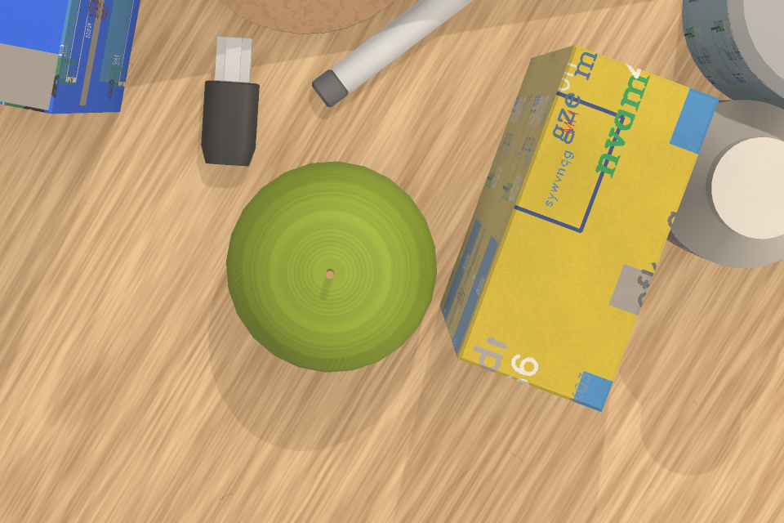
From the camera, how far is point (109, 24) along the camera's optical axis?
0.795m

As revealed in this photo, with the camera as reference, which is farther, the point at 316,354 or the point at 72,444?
the point at 72,444

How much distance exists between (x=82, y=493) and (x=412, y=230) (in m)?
0.154

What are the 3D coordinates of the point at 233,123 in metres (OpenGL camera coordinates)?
(-0.053, 0.046, -0.869)

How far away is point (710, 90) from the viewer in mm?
884

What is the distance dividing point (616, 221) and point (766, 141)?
0.293 ft

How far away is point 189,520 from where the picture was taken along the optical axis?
891mm

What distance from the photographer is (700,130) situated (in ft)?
2.274

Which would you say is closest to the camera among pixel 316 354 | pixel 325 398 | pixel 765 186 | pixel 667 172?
pixel 667 172

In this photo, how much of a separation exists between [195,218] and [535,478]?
5.76 inches

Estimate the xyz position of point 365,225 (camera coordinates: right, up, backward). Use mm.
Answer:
(-8, 12, -826)

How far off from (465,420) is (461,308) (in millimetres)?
133

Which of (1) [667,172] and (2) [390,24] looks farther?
(2) [390,24]

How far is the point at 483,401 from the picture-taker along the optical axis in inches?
35.02

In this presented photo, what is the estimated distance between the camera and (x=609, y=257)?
695mm

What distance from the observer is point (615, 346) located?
27.42 inches

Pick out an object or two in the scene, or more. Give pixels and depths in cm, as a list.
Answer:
- box (573,222): 69.4 cm
- bottle (736,189): 76.5 cm

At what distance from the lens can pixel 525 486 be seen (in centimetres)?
89.1
